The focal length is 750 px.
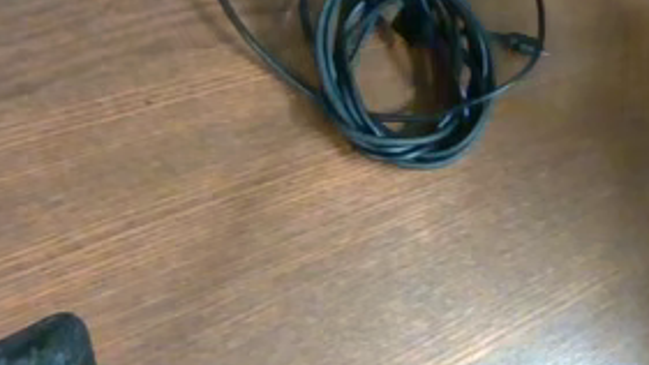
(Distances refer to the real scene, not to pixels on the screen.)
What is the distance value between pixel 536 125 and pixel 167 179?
17.8cm

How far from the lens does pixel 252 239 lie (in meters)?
0.312

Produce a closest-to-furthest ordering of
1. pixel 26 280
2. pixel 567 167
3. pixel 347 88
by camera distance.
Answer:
pixel 26 280
pixel 347 88
pixel 567 167

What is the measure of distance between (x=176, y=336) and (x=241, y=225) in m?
0.047

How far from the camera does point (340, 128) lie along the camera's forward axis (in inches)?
13.03

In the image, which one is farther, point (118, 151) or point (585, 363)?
point (585, 363)

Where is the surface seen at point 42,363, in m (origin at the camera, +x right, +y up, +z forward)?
(-0.030, -0.019, 0.092)

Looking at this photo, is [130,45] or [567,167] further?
[567,167]

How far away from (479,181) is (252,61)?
117mm

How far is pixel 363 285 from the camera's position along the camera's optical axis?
0.320 m

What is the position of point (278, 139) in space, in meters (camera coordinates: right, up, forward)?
(-0.018, 0.019, 0.327)

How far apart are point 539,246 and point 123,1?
0.699ft

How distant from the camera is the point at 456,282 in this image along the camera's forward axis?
0.332 metres

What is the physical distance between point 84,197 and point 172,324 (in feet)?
0.186

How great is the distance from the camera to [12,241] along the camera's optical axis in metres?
0.289

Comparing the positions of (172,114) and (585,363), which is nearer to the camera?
(172,114)

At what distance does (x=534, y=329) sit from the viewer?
33.6 centimetres

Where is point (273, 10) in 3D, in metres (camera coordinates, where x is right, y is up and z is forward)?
(-0.022, 0.078, 0.344)

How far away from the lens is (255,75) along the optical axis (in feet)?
1.089

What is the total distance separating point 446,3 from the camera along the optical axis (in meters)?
0.349

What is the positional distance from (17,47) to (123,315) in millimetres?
109

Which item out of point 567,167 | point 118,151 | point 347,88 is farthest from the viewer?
point 567,167

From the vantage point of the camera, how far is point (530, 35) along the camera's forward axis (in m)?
0.384
